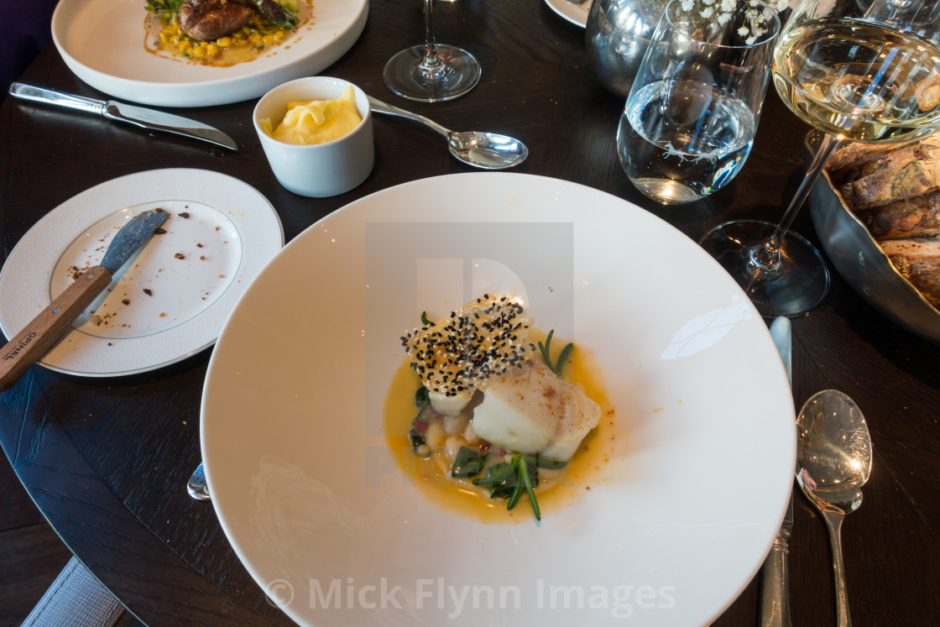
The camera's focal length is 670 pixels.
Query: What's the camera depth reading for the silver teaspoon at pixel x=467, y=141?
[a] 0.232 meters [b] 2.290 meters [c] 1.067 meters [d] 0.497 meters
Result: d
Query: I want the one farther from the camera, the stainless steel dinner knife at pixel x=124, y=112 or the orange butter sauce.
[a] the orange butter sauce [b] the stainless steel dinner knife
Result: b
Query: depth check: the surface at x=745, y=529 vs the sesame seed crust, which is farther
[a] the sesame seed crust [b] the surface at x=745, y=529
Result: a
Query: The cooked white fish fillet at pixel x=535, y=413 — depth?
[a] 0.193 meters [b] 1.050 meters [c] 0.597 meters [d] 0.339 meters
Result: d
